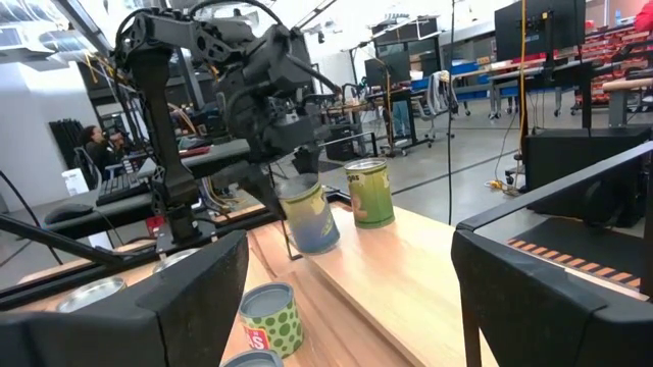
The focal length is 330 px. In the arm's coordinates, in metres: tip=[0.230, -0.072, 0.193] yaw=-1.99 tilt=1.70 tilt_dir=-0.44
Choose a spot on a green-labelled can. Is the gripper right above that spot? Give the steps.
Green-labelled can: at (372, 192)
Spot straight below the gripper: below the picture
Error right in the picture ~ 0.047 m
Error up in the picture ~ 0.389 m
Picture right, in the arm's axes = (cos(yaw), sin(yaw)) = (cos(-1.99), sin(-1.99)) = (-0.407, -0.913)
Picture up, in the arm's axes = (-sin(yaw), cos(yaw)) = (0.913, -0.407)
Move = error right * picture right + error up * picture up = 0.047 * (-0.407, -0.913) + 0.389 * (0.913, -0.407) = (0.336, -0.201) m
Goal = tip + move = (0.230, -0.072) + (0.336, -0.201) = (0.566, -0.273) m
Distance to move = sqrt(0.336**2 + (-0.201)**2) = 0.392 m
Lined up (within 0.02 m)? 0.392 >= 0.02, so no
